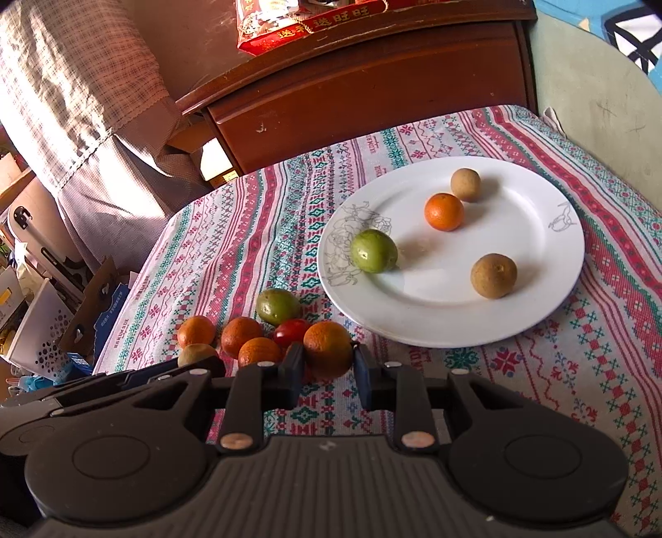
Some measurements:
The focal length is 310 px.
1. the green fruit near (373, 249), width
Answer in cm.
3.2 centimeters
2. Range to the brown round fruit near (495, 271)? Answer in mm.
152 millimeters
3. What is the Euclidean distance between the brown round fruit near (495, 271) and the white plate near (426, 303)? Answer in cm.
4.9 centimeters
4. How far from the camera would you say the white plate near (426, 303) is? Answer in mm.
184 millimeters
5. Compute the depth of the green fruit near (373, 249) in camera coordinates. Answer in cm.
20.0 centimeters
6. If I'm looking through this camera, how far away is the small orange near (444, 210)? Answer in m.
0.209 meters
